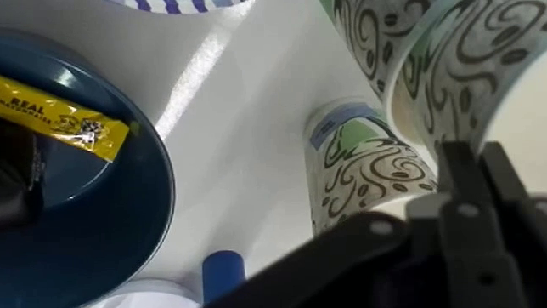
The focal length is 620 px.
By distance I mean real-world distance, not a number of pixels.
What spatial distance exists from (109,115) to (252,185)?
4.15 inches

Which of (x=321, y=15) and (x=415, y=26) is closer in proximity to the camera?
(x=415, y=26)

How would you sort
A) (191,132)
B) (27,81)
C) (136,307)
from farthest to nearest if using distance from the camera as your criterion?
1. (136,307)
2. (191,132)
3. (27,81)

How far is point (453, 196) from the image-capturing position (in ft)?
0.440

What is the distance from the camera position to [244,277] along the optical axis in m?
0.453

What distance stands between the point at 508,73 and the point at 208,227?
316 millimetres

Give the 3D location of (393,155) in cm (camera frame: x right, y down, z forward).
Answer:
(6.5, 0.1, 33.2)

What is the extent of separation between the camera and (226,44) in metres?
0.359

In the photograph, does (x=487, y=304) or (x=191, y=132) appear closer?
(x=487, y=304)

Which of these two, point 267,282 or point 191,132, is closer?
point 267,282

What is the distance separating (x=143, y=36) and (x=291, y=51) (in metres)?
0.083

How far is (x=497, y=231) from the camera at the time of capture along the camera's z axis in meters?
0.115

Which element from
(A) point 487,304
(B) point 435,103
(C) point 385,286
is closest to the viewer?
(A) point 487,304

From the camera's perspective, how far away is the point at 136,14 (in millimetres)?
343

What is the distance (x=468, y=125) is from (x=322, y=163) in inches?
7.68

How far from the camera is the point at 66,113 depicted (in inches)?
14.09

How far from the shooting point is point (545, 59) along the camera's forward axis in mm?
146

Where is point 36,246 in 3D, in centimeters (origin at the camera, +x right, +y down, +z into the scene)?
(-13.5, 5.2, 39.1)

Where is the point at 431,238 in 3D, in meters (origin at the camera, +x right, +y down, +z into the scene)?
(0.032, 0.017, 0.124)

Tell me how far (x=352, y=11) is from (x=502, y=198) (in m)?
0.115

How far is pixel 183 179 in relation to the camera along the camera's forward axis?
41.4cm

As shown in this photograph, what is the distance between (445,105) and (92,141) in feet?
0.819

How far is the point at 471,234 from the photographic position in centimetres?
11.4
